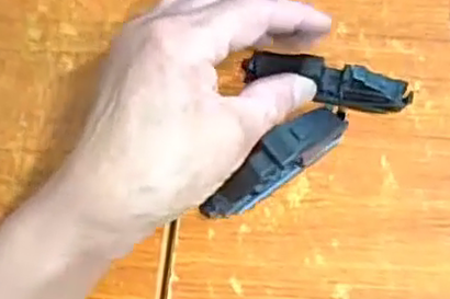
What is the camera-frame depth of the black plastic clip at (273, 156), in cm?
34.6
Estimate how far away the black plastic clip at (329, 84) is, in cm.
36.5
